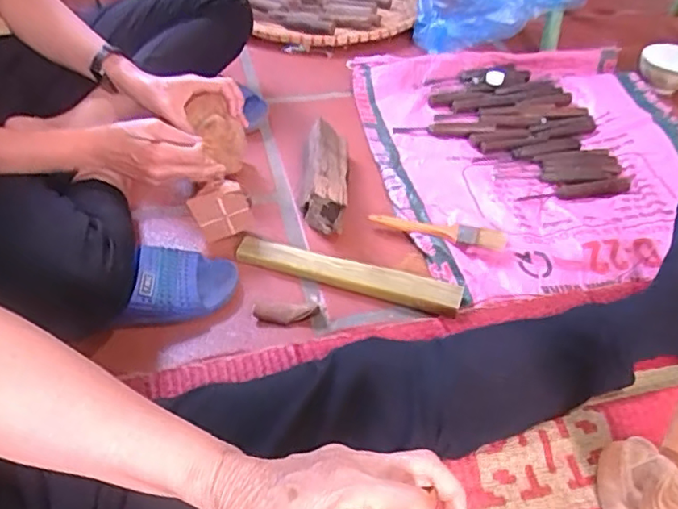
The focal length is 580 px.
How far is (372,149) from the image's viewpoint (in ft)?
2.971

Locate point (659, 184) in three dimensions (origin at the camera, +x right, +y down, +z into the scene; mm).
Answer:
(462, -99, 831)

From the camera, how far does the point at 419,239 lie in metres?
0.750

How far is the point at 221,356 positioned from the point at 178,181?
0.277 metres

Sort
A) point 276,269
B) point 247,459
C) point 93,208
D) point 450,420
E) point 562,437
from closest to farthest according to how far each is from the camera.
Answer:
point 247,459
point 450,420
point 562,437
point 93,208
point 276,269

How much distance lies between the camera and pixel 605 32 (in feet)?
4.186

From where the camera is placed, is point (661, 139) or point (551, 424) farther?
point (661, 139)

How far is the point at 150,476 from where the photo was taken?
0.341 meters

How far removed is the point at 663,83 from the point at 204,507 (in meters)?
1.021

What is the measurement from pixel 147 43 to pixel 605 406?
2.601 feet

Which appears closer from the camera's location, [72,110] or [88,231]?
[88,231]

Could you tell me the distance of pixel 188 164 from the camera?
2.245 ft

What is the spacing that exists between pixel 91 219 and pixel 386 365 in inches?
13.25

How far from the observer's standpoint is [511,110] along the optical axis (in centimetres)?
96.3

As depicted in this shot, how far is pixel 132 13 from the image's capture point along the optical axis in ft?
3.033

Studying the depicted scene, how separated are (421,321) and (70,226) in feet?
1.267

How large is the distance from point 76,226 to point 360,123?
0.495 metres

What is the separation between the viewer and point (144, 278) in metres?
0.642

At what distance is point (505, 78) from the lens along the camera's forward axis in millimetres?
1027

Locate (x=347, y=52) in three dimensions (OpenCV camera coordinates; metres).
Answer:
(0.017, -0.367, 1.100)

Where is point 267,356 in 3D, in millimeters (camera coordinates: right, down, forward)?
(-79, 113, 635)

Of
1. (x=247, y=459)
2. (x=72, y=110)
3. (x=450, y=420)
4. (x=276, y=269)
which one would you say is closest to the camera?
(x=247, y=459)
